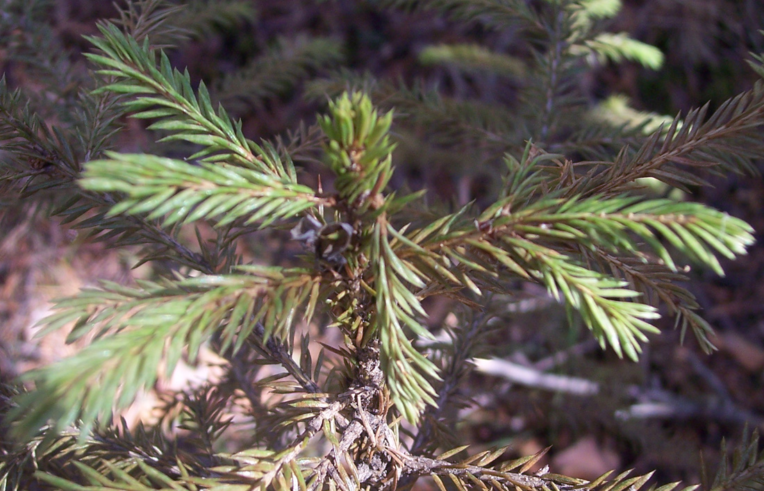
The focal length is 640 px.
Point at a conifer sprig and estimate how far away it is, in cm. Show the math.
Pixel: (154, 337)
Opposite edges: (14, 411), (308, 271)
Span in the image = sqrt((308 - 14)^2 + (411 - 271)^2) = 326 px
Real span ≈ 8.5 cm
Depth = focal length * real span / span in the image = 640 * 8.5 / 326 = 16.7 cm
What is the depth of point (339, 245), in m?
0.19
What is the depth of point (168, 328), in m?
0.16
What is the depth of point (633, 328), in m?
0.18
